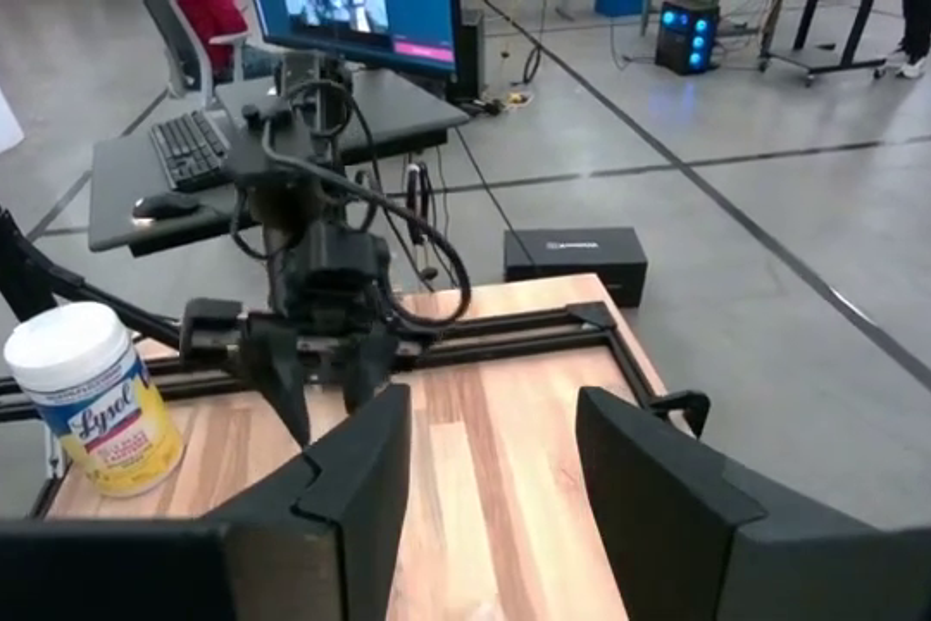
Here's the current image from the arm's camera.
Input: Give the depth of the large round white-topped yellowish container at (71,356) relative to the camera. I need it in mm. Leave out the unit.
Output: 537
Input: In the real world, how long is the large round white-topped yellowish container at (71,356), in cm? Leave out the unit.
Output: 22.5
